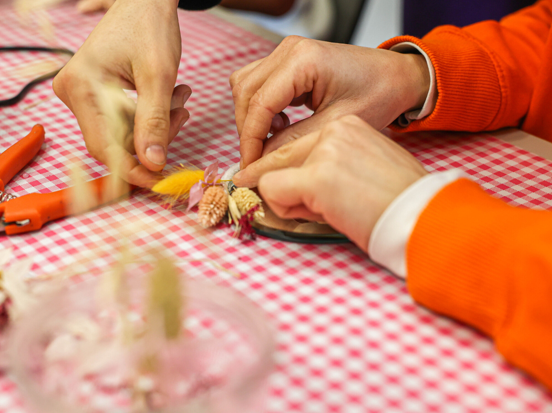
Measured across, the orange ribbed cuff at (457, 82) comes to 9.0 centimeters.
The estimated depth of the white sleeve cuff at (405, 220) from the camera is 51.4 centimeters.
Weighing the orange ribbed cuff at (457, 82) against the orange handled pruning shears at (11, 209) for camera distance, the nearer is the orange handled pruning shears.
